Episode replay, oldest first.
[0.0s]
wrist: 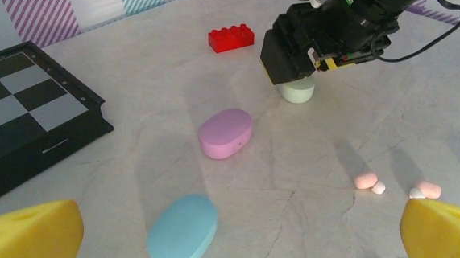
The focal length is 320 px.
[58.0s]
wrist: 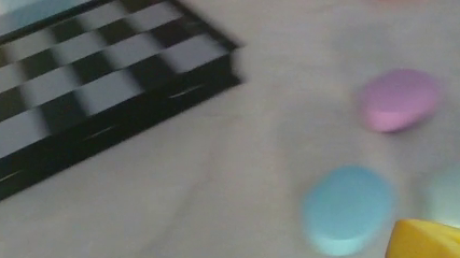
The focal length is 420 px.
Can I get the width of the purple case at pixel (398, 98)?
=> 60 mm
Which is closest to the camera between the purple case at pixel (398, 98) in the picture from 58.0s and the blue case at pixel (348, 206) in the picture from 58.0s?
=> The blue case
